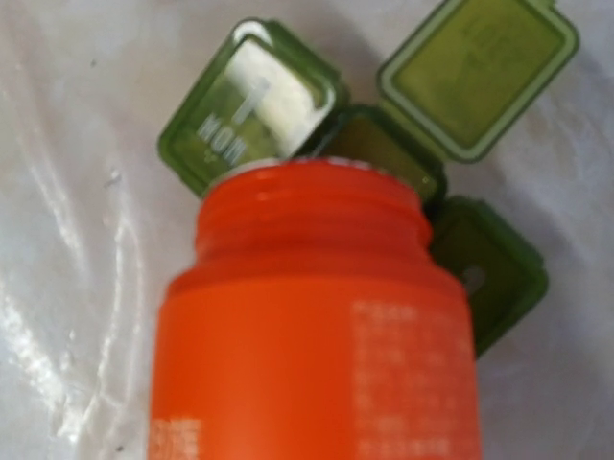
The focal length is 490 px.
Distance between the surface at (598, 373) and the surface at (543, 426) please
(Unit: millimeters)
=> 22 mm.
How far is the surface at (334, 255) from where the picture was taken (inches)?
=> 2.4 in.
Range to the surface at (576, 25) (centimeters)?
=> 13.4 cm.
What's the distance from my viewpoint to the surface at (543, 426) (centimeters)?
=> 12.3 cm.
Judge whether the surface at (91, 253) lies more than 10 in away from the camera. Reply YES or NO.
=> NO.
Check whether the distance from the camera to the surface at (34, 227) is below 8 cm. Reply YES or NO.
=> NO.
